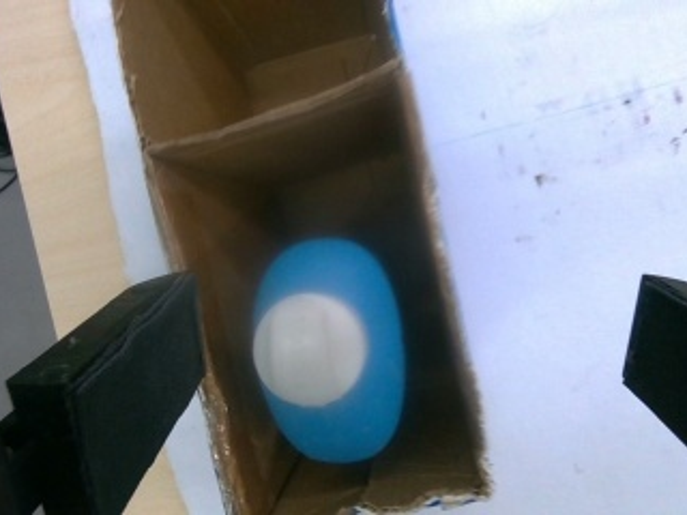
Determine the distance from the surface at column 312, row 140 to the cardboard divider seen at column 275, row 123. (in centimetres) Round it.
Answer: ~4 cm
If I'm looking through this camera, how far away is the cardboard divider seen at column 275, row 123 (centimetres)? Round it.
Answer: ~17 cm
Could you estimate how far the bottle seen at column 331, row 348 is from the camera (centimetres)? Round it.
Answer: ~13 cm
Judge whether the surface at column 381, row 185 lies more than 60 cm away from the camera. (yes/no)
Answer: No
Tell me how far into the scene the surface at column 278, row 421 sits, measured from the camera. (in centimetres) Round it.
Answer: ~17 cm
